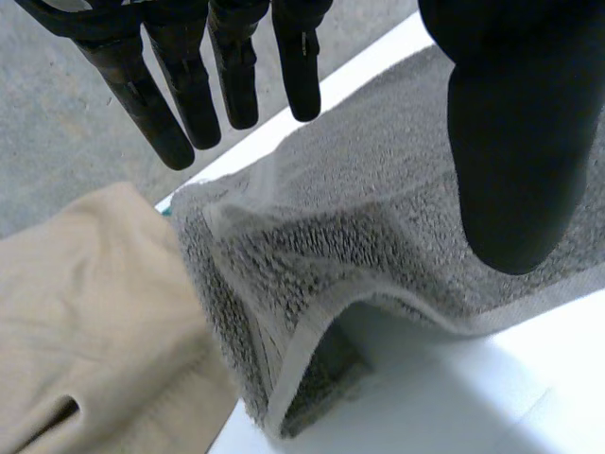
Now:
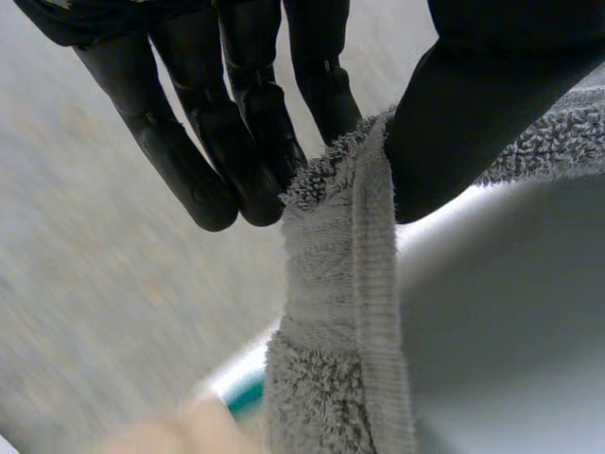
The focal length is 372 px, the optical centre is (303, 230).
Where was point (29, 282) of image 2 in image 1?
out of view
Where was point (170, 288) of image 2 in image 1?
[87, 122]
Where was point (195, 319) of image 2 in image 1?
[118, 157]
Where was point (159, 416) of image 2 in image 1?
[75, 206]
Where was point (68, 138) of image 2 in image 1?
out of view
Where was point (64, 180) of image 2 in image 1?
out of view
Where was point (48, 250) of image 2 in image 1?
out of view
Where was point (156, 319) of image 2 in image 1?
[74, 154]
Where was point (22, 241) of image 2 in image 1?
out of view
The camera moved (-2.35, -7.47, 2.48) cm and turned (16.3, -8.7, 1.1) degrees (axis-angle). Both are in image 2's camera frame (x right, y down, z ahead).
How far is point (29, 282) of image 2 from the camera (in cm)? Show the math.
Match in image 1: out of view, so can't triangulate
Estimated depth ≈ 49.2 cm
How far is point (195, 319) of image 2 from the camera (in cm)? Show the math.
Match in image 1: (118, 157)
Lens distortion: small
With the camera's turn undone = (118, 157) rotated by (-16.3, 8.7, -1.1) degrees = (186, 268)
Disparity in y = 268 - 319 = -51 px
Pixels from centre = 268 - 230 = 38 px
Depth = (focal length * move down - pixels from centre * move ahead) / disparity = (372 * (-7.47) - 38 * 2.48) / (-51) = (-2778.84 - 94.24) / (-51) = -2873.08 / (-51) = 56.3 cm
